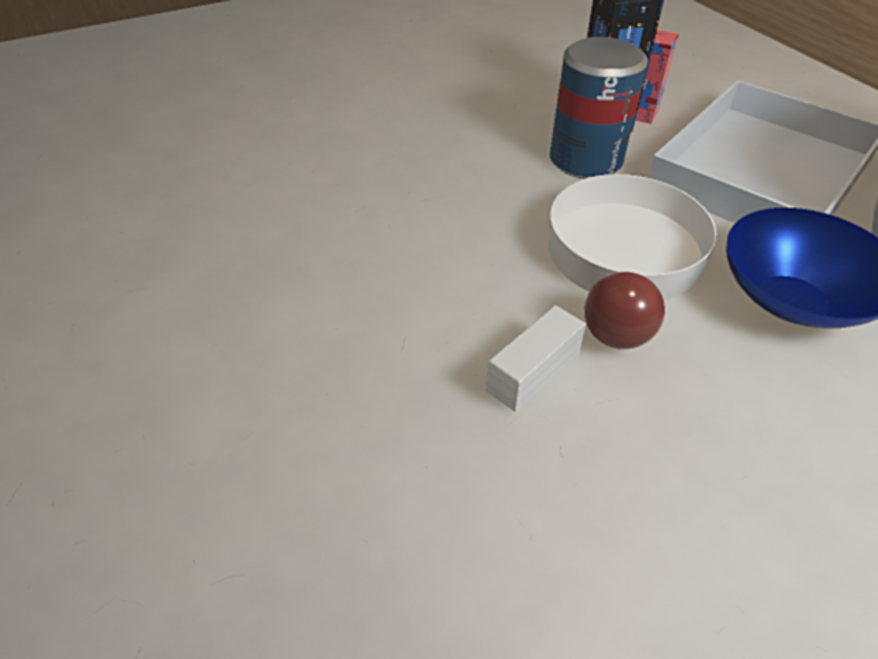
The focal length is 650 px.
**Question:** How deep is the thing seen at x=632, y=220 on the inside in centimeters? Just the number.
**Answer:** 2.9

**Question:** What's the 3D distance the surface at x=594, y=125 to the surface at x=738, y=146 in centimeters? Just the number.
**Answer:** 18.7

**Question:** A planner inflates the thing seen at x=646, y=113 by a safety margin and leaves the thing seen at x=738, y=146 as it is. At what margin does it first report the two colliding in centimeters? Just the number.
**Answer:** 5.0

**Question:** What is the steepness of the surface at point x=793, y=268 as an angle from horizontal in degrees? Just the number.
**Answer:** 35

